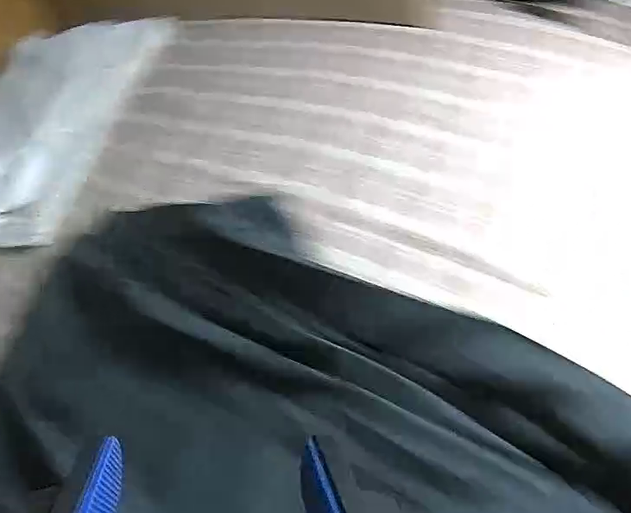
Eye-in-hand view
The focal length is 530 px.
the spot at pixel 528,118 depth estimate (inches) ... 13.5
range to the spot at pixel 167,454 (inches) ... 10.5
range to the spot at pixel 14,72 (inches) ... 22.0
camera range to the spot at pixel 363,395 (inches) ... 10.2
distance camera to the spot at pixel 381,341 (inches) ... 10.9
the spot at pixel 363,395 ↔ the spot at pixel 528,118 distance (inches) ... 8.8
